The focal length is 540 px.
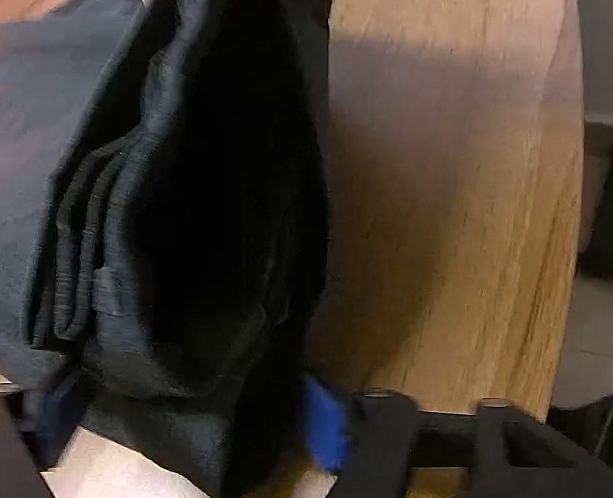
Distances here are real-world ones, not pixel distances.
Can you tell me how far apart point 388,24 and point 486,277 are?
0.164m

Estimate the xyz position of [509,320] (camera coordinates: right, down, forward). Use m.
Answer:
(0.065, 0.023, 0.165)

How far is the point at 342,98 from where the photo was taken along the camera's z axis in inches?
9.93

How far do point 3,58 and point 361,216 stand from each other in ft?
1.050

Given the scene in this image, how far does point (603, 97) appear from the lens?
88.8 cm

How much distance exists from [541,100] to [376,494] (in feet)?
0.639

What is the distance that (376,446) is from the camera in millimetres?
82

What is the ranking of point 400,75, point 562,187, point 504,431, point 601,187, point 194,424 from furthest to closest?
point 601,187 > point 400,75 > point 562,187 > point 194,424 > point 504,431

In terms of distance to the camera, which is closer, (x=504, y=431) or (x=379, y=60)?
(x=504, y=431)

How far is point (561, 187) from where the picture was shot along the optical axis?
0.609 feet

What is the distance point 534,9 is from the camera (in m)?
0.246

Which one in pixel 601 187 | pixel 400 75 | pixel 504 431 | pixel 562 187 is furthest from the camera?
pixel 601 187

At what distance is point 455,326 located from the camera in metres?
0.170

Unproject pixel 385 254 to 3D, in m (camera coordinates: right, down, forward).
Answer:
(0.029, 0.002, 0.195)

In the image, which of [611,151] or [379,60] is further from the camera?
[611,151]

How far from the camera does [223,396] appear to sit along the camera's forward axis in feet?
0.429

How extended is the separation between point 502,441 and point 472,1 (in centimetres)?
25.2

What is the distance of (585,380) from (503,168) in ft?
2.457

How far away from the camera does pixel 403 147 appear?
0.729ft

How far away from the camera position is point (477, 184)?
199 millimetres

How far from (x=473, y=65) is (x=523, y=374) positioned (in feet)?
0.485

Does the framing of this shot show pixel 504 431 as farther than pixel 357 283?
No

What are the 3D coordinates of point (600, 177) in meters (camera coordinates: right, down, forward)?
(0.571, -0.125, 0.927)
